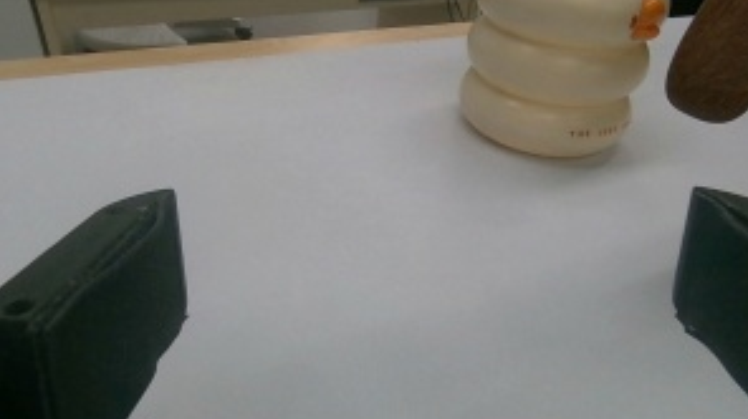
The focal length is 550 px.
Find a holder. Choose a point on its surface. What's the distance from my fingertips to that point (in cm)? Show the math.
Where the fingertips would meet: pixel (416, 215), depth ≈ 11.4 cm
Holder: pixel (564, 54), depth ≈ 28.0 cm
Ahead = object depth - fingertip depth = 28.0 - 11.4 = 16.6 cm
Right of the fingertips ≈ 9.0 cm
Down from the fingertips ≈ -7.2 cm
Distance = √(ahead² + right² + down²) = √(16.6² + 9.0² + (-7.2)²) = 20.2 cm
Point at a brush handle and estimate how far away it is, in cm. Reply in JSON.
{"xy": [746, 1], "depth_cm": 17.8}
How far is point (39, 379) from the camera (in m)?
0.059
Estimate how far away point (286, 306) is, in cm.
20.5
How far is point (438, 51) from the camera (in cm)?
45.0
